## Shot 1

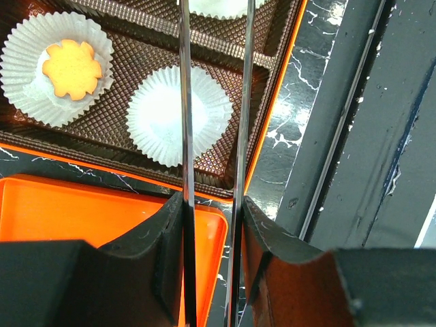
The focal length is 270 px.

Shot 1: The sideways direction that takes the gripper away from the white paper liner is right.
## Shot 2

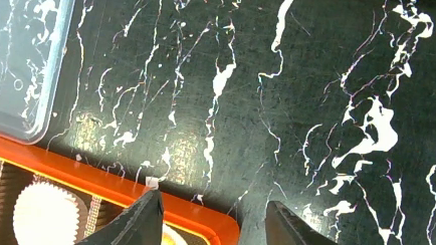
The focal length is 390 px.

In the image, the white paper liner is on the left.
